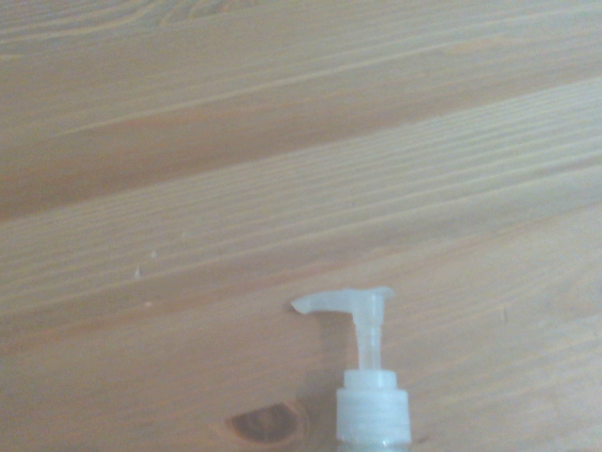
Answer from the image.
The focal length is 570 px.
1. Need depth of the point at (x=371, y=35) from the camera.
292 millimetres
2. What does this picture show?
It shows the white pump top of a bottle against a wooden surface with visible grain and a dark knot.
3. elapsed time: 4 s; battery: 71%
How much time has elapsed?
The elapsed time is 4 s.
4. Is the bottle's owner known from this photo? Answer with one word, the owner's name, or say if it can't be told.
Unknown
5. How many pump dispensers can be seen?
There is one pump dispenser.
